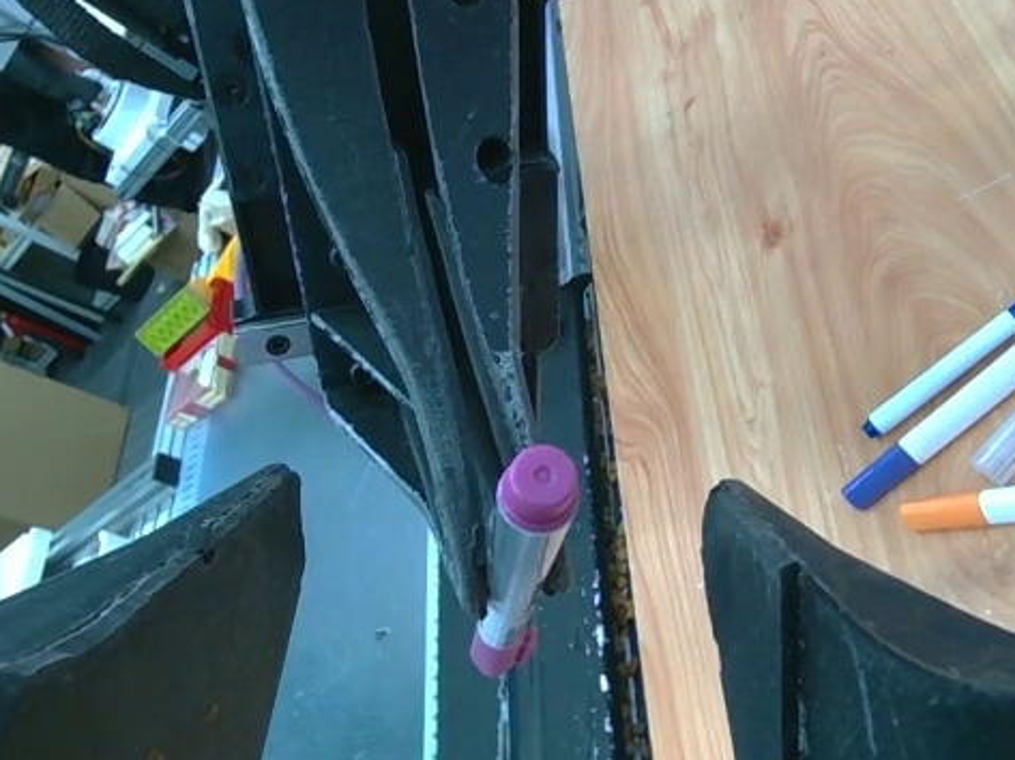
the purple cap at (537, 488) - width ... 1 cm.
